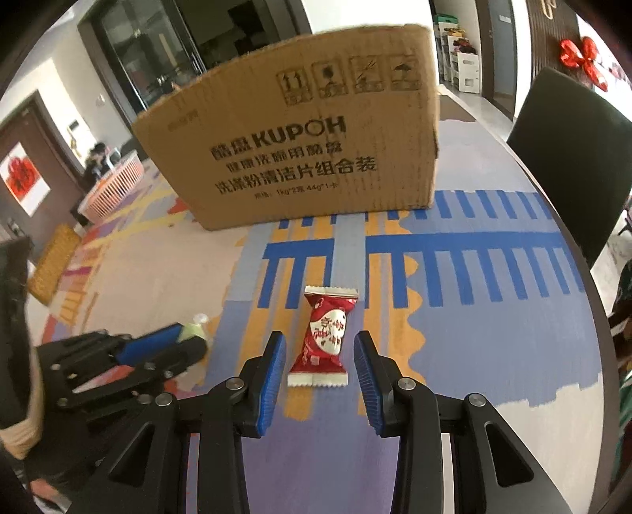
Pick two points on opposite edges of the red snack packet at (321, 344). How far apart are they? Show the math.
Real span: about 6.3 cm
Edges: (317, 386), (328, 287)
Span in the image = sqrt((328 - 317)^2 + (386 - 287)^2) = 100 px
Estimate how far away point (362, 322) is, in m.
0.15
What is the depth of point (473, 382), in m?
0.11
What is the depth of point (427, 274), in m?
0.16
